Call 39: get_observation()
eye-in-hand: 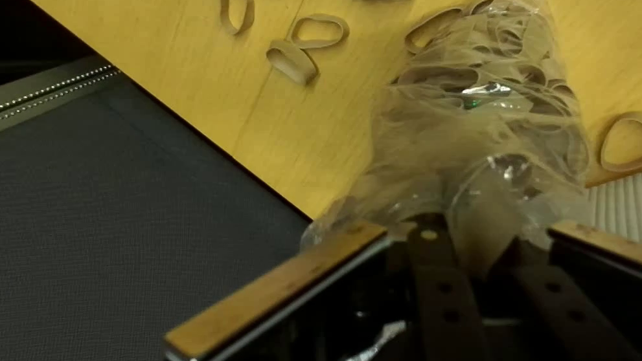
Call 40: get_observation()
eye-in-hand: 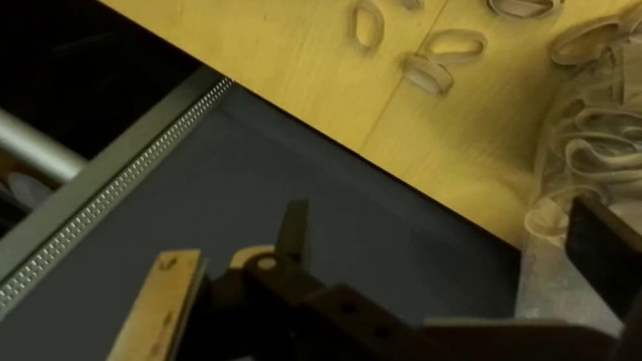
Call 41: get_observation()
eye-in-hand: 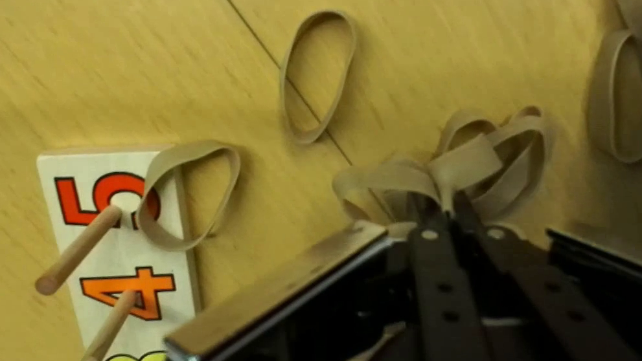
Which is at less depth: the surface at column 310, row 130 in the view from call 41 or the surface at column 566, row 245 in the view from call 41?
surface at column 566, row 245 in the view from call 41
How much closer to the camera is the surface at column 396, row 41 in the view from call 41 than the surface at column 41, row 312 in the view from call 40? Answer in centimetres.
24.2
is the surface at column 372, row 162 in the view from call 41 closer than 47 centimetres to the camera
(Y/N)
Y
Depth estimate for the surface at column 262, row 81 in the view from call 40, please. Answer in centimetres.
55.8
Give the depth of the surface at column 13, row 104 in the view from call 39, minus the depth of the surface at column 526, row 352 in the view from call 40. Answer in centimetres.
43.5
